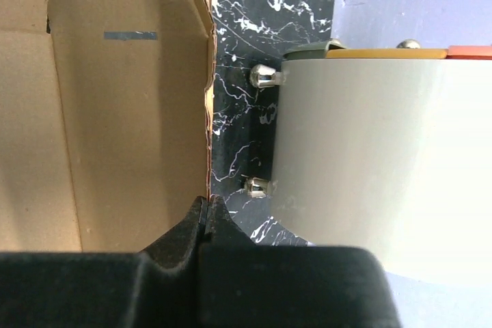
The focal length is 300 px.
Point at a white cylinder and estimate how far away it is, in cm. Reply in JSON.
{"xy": [393, 172], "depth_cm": 21.8}
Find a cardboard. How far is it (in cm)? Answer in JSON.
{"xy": [73, 111], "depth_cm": 18.1}
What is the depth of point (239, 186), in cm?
34.9
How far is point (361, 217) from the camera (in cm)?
23.7
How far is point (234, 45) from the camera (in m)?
0.293
